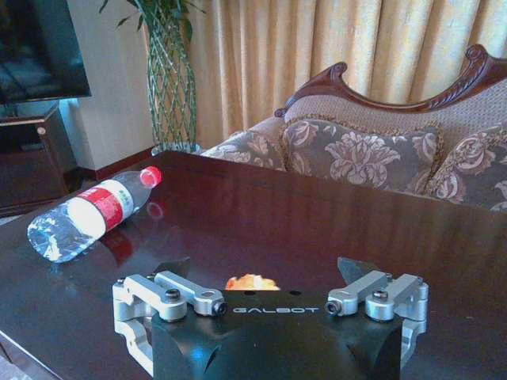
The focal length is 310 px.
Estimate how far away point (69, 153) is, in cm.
237.1
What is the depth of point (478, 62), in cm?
131.3
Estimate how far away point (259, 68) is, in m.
2.329
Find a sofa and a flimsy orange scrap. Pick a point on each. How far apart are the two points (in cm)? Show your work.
Sofa: pixel (380, 150), depth ≈ 137.3 cm
Flimsy orange scrap: pixel (250, 283), depth ≈ 30.5 cm
Offset in the image plane ≈ 64.1 cm
Depth offset = 137.3 − 30.5 = 106.8 cm
Straight-line distance = √(offset in the image plane² + depth offset²) = √(64.1² + 106.8²) = 124.6 cm
